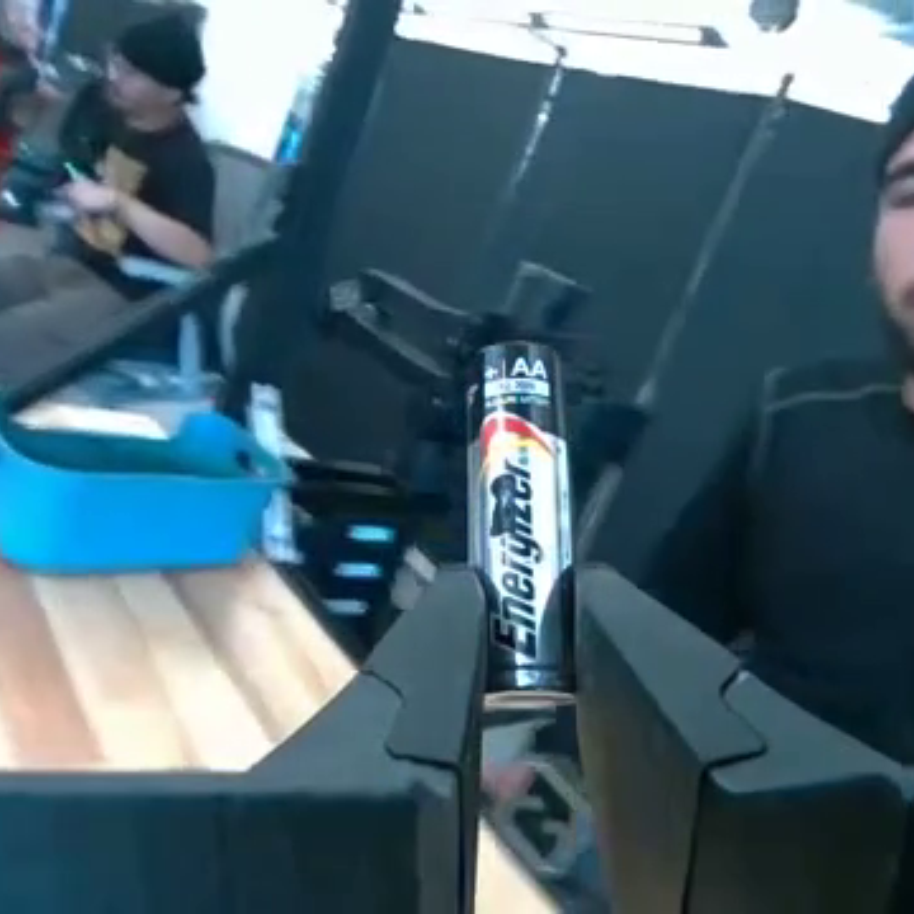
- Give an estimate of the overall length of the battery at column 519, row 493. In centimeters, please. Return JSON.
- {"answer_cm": 4.9}
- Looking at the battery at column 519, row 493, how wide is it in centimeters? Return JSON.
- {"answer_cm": 1.3}
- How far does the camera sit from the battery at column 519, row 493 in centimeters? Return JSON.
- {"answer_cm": 10.9}
